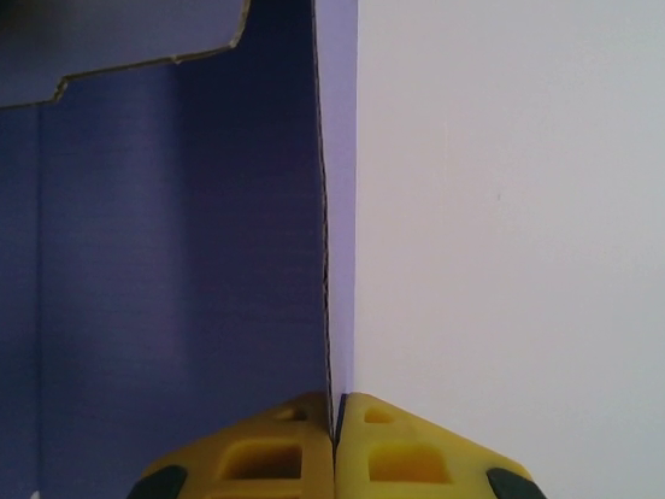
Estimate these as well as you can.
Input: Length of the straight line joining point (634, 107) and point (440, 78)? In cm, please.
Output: roughly 18.2 centimetres
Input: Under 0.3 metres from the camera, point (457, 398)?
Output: no
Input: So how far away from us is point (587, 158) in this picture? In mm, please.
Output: The depth is 452 millimetres.
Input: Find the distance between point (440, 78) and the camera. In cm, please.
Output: Roughly 46.9 centimetres.
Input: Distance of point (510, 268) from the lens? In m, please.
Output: 0.503 metres or so.
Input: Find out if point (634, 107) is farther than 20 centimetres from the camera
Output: yes
